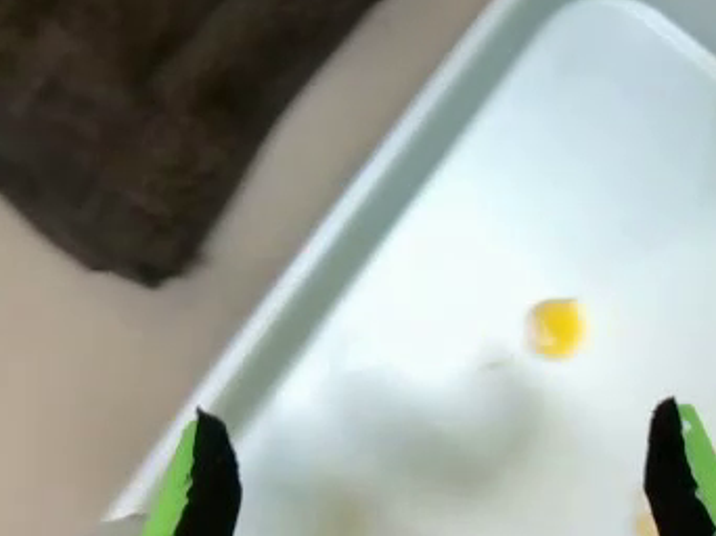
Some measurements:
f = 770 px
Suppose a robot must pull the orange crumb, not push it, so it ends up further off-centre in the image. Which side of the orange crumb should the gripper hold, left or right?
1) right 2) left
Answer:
1) right
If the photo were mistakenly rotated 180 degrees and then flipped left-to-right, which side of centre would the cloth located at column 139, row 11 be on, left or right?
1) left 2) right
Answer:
1) left
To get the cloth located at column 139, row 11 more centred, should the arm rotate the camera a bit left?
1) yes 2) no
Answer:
1) yes
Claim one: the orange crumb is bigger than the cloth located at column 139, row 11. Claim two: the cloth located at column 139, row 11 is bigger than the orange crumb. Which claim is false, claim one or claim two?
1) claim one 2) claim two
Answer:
1) claim one
